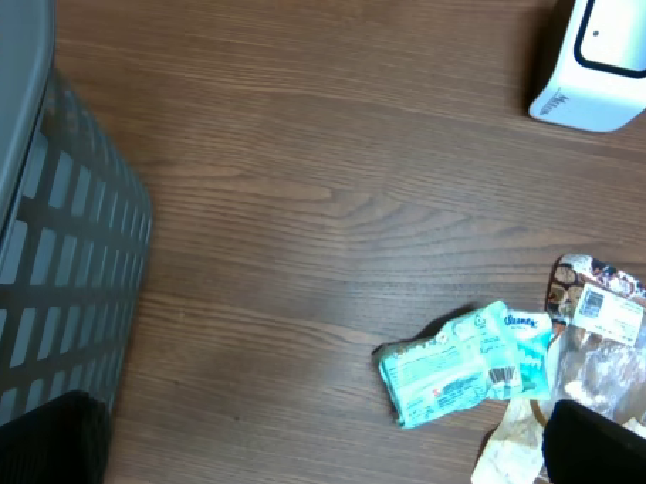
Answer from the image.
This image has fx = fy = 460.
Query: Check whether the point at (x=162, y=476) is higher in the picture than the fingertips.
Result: No.
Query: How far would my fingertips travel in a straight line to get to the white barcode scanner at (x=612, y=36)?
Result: Approximately 0.426 m.
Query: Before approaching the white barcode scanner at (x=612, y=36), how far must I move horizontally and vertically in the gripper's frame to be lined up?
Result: 0.238 m right, 0.070 m up.
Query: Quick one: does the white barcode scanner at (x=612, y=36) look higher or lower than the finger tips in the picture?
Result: Higher.
